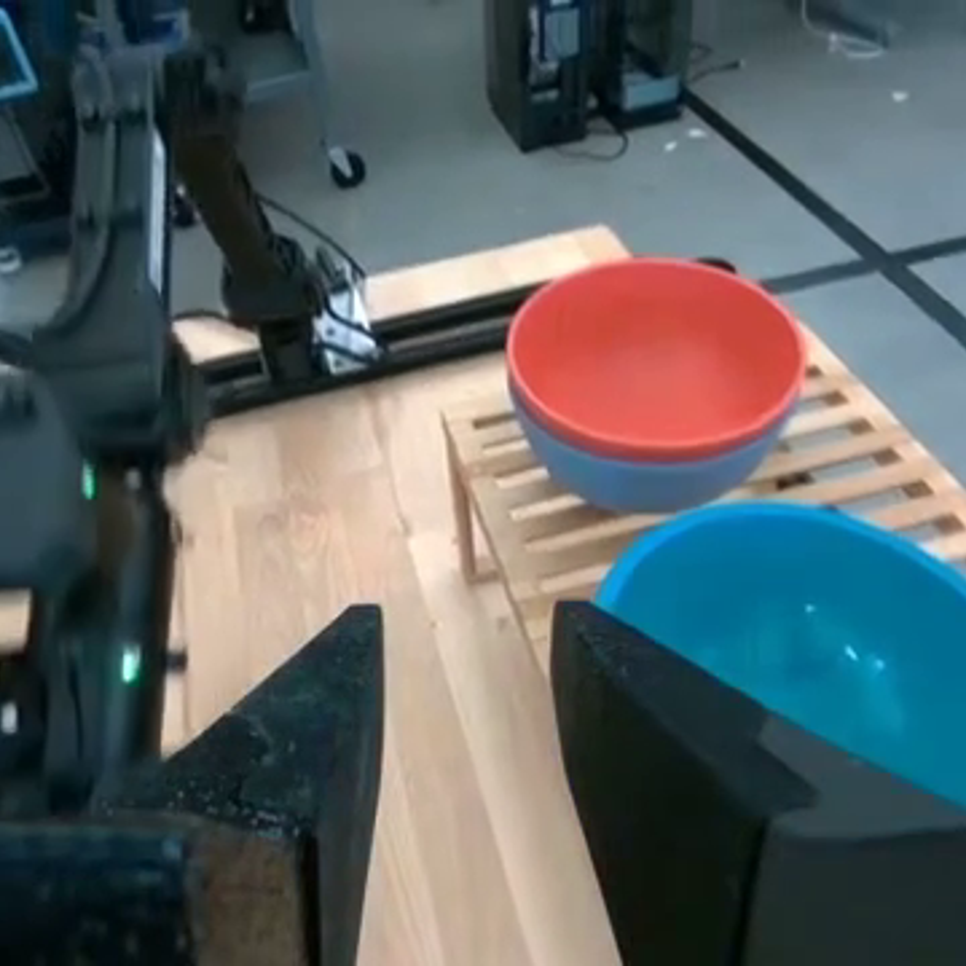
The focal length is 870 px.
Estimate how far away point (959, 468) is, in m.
1.753
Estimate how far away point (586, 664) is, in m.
0.089
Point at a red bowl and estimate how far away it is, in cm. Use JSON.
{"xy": [653, 344], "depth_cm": 50.7}
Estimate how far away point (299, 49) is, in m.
3.103
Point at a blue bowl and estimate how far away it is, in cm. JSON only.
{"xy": [800, 602], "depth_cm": 35.1}
